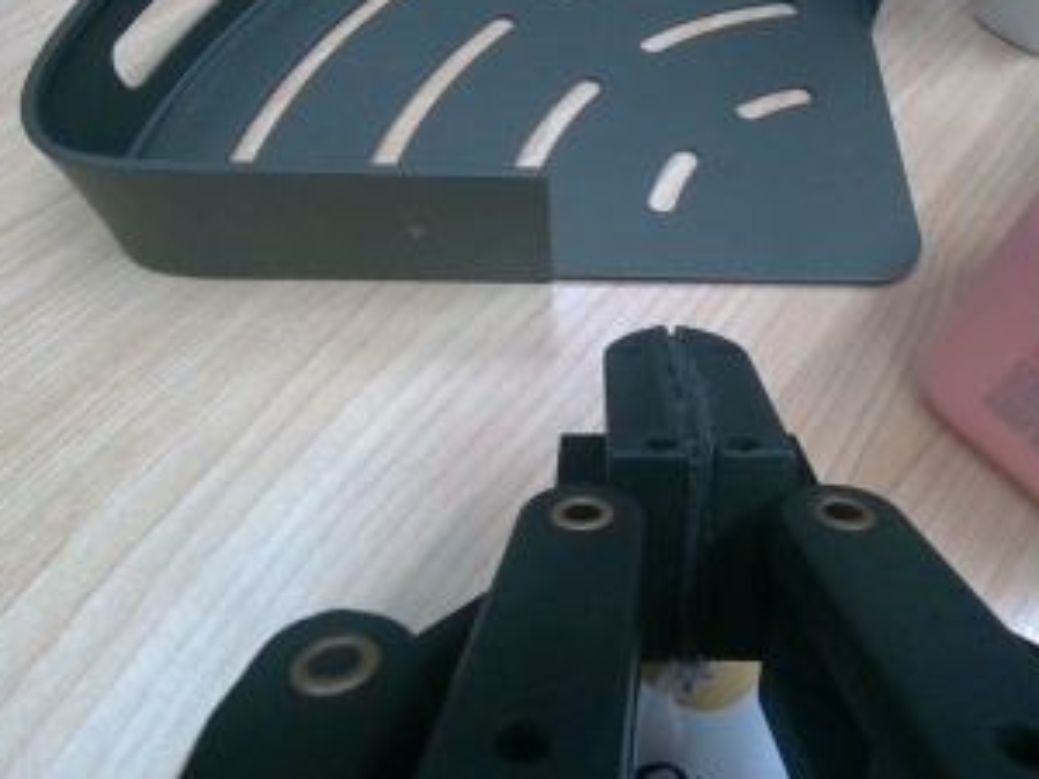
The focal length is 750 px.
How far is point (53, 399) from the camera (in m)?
0.18
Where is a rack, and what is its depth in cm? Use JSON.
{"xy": [507, 147], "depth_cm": 22.0}
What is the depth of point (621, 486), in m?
0.08
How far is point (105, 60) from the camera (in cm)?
19.7
